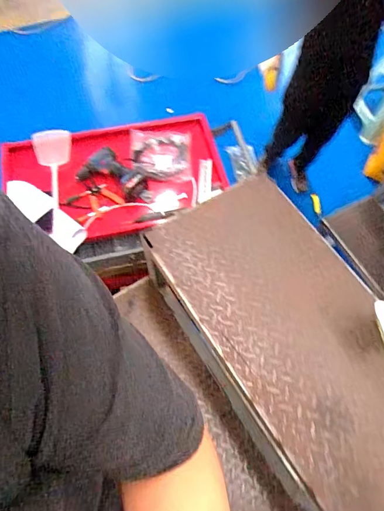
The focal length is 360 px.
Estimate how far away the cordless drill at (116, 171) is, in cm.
121.7
